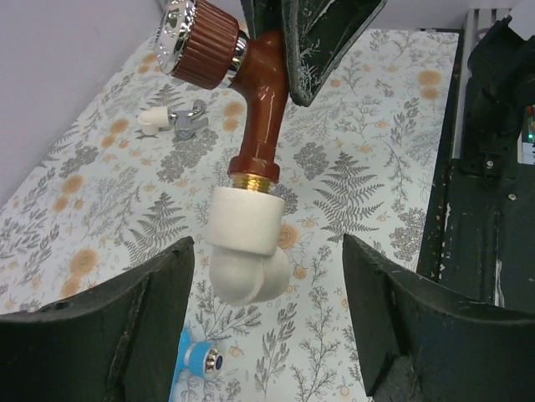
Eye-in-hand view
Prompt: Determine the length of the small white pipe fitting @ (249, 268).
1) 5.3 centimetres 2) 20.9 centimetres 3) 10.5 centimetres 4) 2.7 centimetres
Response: 1) 5.3 centimetres

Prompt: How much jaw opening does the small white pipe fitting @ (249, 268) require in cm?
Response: 3.1 centimetres

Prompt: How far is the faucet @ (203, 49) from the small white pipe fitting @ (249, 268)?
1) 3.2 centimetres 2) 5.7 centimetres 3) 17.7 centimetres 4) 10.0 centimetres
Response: 4) 10.0 centimetres

